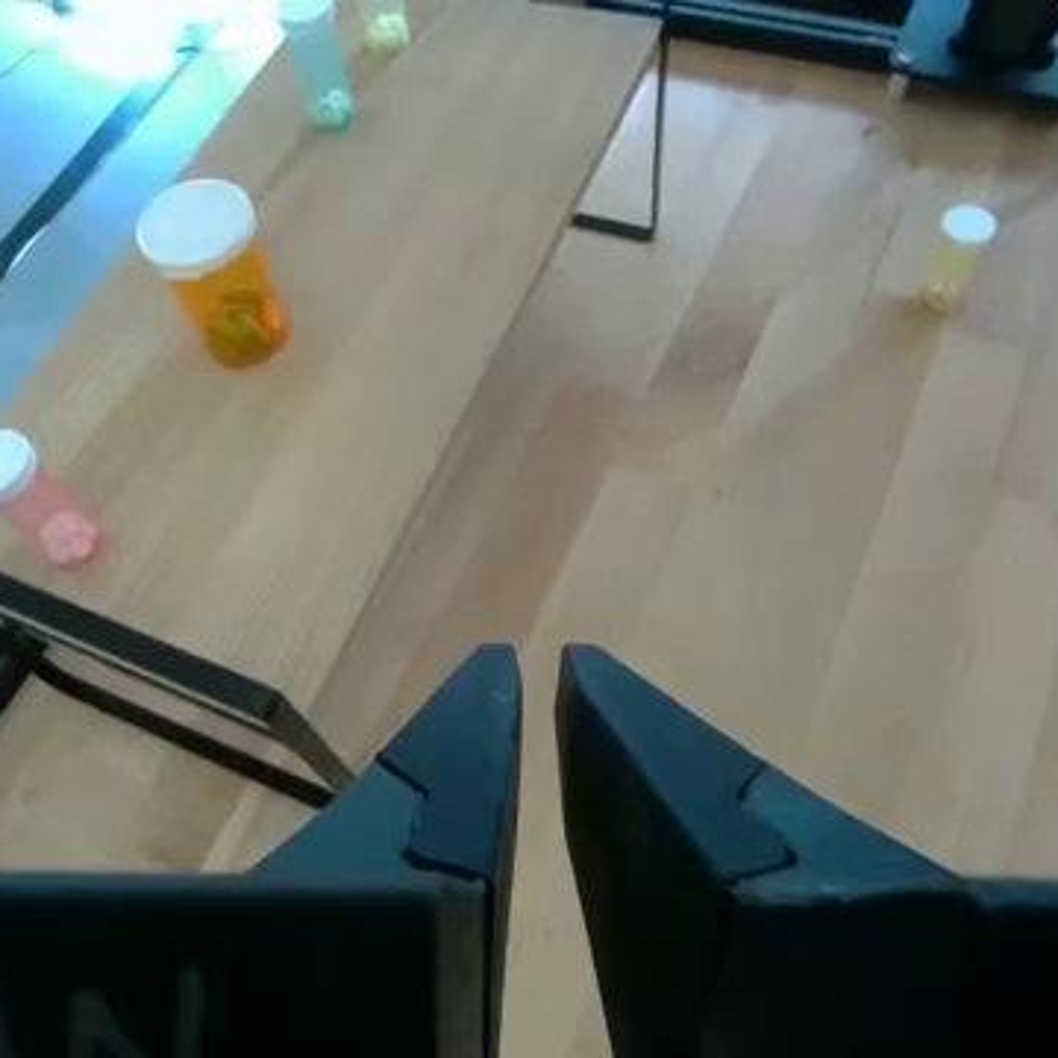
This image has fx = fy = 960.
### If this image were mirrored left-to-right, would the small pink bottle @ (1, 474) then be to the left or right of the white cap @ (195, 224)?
right

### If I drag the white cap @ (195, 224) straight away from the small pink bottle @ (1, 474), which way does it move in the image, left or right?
right

